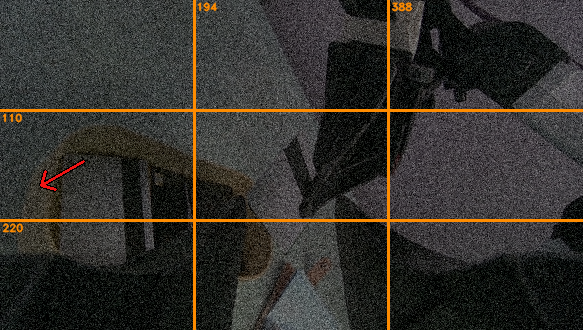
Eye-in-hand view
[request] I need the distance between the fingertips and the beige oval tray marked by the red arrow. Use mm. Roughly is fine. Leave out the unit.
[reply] 136
